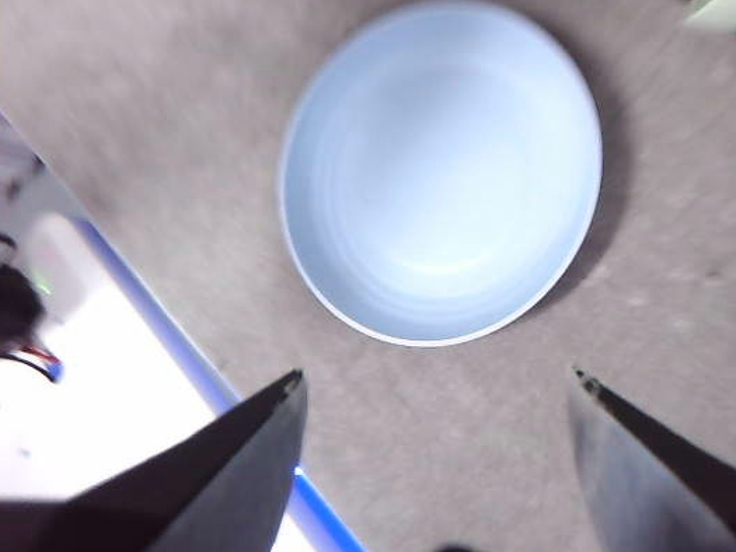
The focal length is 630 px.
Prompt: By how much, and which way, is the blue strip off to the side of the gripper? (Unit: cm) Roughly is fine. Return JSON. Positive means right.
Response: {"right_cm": -17}

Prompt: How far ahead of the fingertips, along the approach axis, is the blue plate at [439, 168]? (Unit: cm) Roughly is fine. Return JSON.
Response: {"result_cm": 26}

